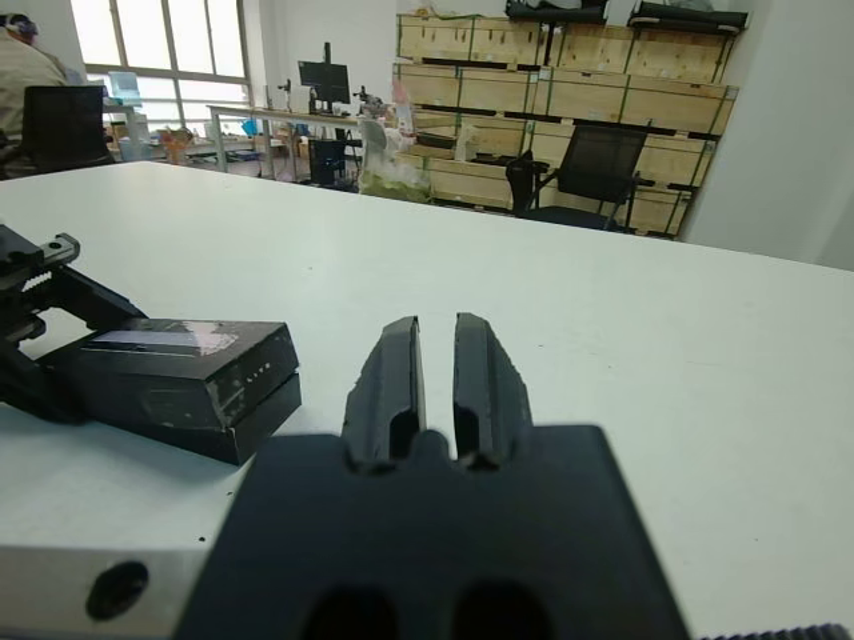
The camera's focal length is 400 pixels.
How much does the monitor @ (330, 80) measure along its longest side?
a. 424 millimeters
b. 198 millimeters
a.
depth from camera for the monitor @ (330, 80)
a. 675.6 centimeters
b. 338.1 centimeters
b.
